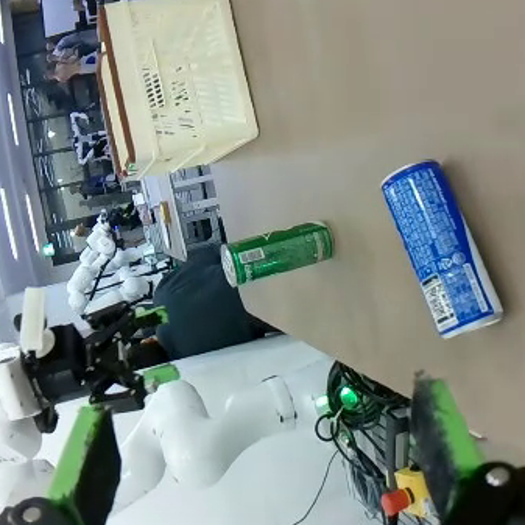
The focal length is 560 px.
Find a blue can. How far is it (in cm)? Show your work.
Pixel: (447, 265)
Edge pixels: (408, 165), (473, 327)
Apparent size = sqrt((473 - 408)^2 + (327 - 165)^2) = 175 px
Real size: about 13.2 cm
Depth = focal length * real size / apparent size = 560 * 13.2 / 175 = 42.2 cm
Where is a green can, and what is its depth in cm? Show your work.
Pixel: (278, 253)
Edge pixels: (223, 267), (331, 237)
Apparent size = sqrt((331 - 223)^2 + (267 - 237)^2) = 112 px
Real size: about 14.0 cm
Depth = focal length * real size / apparent size = 560 * 14.0 / 112 = 70.0 cm
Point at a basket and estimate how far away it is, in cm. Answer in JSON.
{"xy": [170, 75], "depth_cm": 81.1}
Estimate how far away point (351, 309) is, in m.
0.694
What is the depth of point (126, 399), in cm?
58.7
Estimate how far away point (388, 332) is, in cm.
60.7
